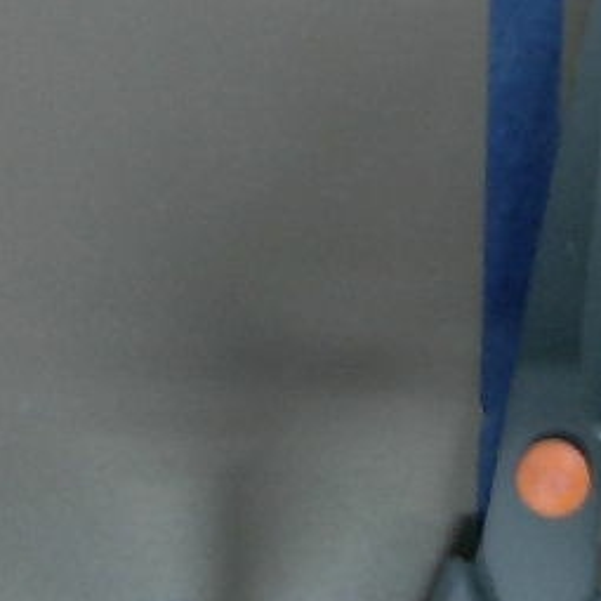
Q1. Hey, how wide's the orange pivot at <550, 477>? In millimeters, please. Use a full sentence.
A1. The orange pivot at <550, 477> measures 10 millimeters across.

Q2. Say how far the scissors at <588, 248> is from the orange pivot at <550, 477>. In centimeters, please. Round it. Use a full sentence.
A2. The 3D distance between the scissors at <588, 248> and the orange pivot at <550, 477> comes to 3 centimeters.

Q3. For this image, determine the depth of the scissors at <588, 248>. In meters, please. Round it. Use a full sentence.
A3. From the viewpoint of this photo, the scissors at <588, 248> is 0.15 meters away.

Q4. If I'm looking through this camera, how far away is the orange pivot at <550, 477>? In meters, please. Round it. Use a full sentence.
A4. The camera is separated from the orange pivot at <550, 477> by 0.14 meters.

